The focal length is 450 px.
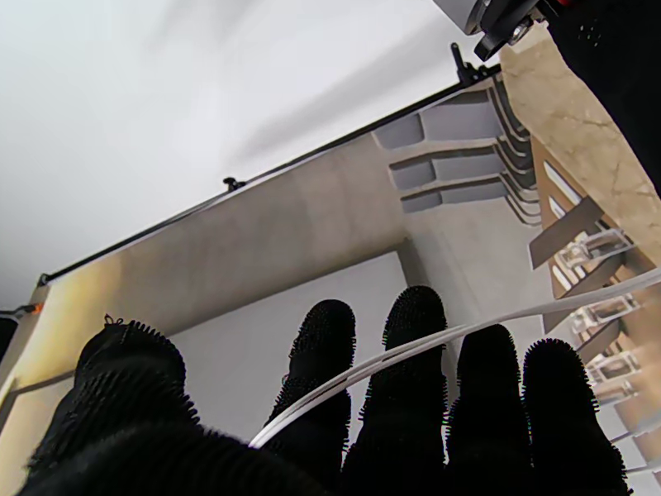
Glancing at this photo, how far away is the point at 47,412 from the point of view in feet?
2.837

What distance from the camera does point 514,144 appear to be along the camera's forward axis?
2.769ft

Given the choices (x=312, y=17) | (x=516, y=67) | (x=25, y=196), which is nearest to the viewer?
(x=516, y=67)

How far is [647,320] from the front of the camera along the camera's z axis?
495 mm

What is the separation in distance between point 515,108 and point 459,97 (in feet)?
0.446

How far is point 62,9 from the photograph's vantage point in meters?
1.367

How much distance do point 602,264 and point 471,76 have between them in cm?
48.2

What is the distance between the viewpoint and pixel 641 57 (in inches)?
4.26

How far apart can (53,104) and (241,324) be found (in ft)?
3.909

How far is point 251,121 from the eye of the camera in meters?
1.623

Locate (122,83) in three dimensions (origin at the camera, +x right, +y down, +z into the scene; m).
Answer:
(-0.644, -0.519, 1.517)

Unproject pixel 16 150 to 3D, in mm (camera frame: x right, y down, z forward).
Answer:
(-1043, -327, 1663)

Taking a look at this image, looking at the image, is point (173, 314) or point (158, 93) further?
point (158, 93)

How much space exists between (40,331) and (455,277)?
0.906m

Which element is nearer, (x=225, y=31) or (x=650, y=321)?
(x=650, y=321)

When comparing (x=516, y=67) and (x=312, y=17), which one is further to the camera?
(x=312, y=17)

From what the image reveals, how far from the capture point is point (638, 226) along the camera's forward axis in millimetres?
504

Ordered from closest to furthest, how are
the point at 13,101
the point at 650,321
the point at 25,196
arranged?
the point at 650,321 < the point at 13,101 < the point at 25,196

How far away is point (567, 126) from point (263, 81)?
1.150 meters

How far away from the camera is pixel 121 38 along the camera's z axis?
4.688 feet

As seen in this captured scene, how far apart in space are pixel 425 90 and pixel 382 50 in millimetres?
202

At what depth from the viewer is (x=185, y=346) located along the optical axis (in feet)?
2.723

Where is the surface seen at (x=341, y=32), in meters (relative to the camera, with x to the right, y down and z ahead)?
(0.040, -0.678, 1.432)
